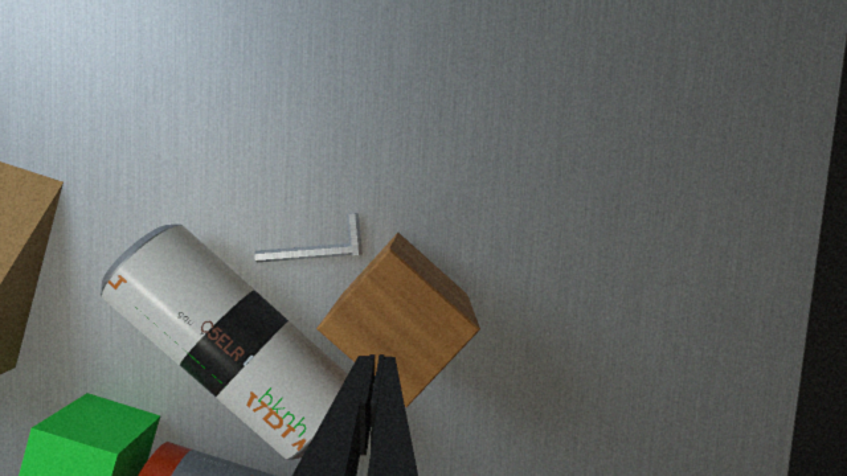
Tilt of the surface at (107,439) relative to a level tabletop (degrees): 90 degrees
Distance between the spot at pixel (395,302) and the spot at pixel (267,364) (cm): 7.9cm
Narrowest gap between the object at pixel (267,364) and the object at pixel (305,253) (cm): 1.3cm
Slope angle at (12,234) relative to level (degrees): 28 degrees
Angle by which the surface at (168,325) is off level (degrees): 10 degrees
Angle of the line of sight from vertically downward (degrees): 6 degrees
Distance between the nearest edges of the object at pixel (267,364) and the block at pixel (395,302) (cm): 2.5cm
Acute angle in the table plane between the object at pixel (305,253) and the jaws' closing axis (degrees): 7 degrees
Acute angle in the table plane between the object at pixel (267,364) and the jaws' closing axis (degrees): 41 degrees
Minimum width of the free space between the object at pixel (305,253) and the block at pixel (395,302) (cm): 0.7cm
